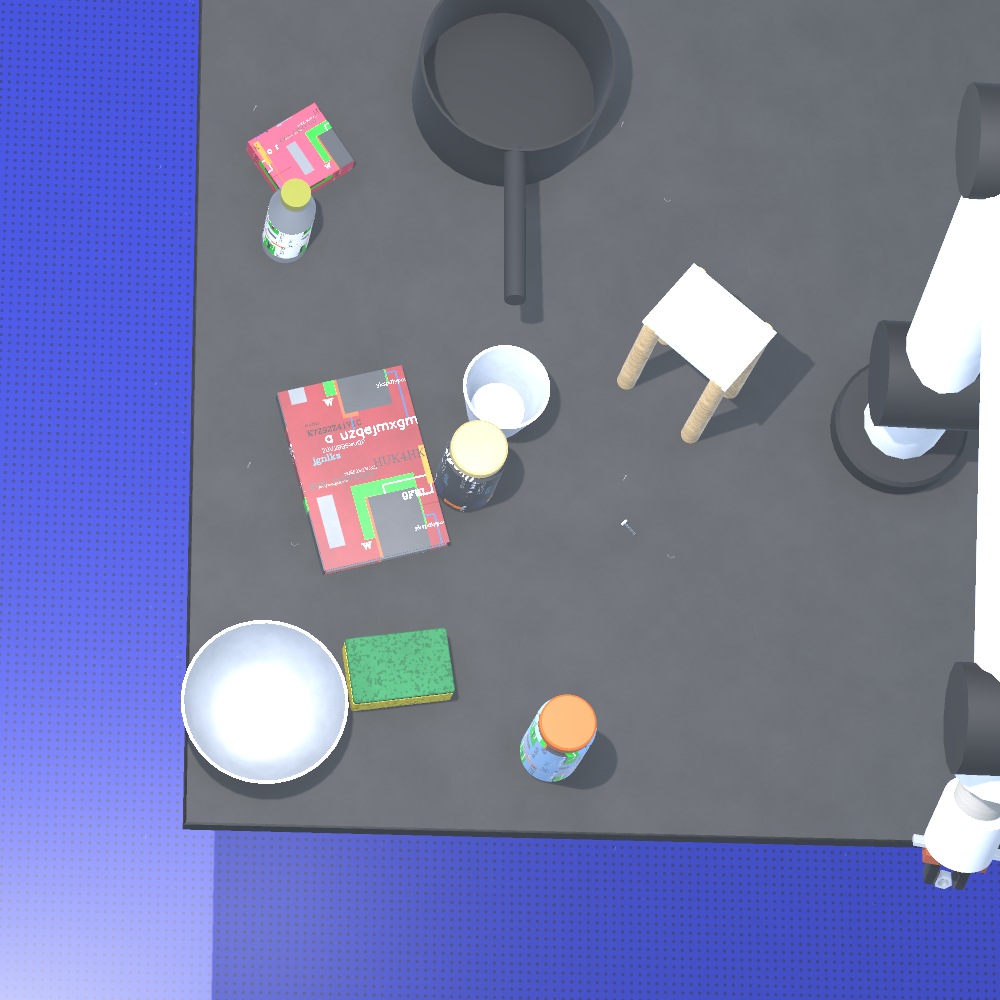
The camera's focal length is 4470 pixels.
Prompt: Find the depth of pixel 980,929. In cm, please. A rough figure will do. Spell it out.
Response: Five hundred forty centimetres.

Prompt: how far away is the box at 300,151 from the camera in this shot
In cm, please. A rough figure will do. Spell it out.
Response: Four hundred fifty-eight centimetres.

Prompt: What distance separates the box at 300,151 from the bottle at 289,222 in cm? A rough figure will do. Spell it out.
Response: Fourteen centimetres.

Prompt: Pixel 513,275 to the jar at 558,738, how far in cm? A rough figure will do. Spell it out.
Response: Forty-seven centimetres.

